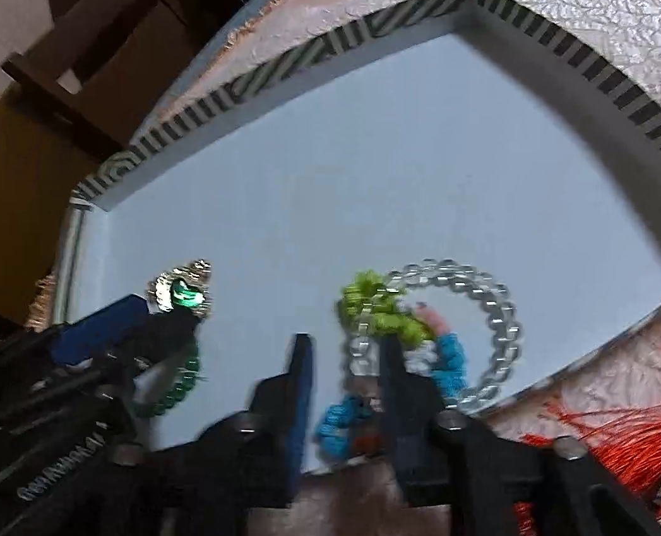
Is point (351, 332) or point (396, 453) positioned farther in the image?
point (351, 332)

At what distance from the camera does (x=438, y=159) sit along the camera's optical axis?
0.182m

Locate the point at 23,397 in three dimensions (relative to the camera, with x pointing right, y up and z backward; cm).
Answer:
(-9.9, -4.3, -9.1)

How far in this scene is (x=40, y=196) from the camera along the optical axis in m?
0.548

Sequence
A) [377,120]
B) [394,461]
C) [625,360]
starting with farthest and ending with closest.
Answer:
1. [377,120]
2. [625,360]
3. [394,461]

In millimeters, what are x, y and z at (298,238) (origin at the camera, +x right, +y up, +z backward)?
(-16, 14, -191)

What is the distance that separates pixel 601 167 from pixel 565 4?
0.185 meters

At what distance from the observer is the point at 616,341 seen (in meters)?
0.114

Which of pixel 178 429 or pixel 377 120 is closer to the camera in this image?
pixel 178 429

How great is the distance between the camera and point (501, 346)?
0.132 metres

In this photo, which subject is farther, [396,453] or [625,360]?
[625,360]

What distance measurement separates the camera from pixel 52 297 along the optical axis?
7.90 inches

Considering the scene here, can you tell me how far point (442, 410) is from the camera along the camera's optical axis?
9.0 cm

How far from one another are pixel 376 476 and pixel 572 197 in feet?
0.463

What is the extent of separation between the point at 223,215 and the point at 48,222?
58.0 cm

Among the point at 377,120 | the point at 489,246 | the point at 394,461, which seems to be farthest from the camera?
the point at 377,120

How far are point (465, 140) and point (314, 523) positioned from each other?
0.617ft

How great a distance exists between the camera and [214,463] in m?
0.070

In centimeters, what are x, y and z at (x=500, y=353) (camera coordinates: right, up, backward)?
(6.2, -3.2, -13.1)

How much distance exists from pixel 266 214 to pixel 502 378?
0.469 ft

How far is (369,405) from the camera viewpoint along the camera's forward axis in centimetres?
13.6

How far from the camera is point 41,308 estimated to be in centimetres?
26.8

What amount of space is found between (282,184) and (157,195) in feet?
0.354
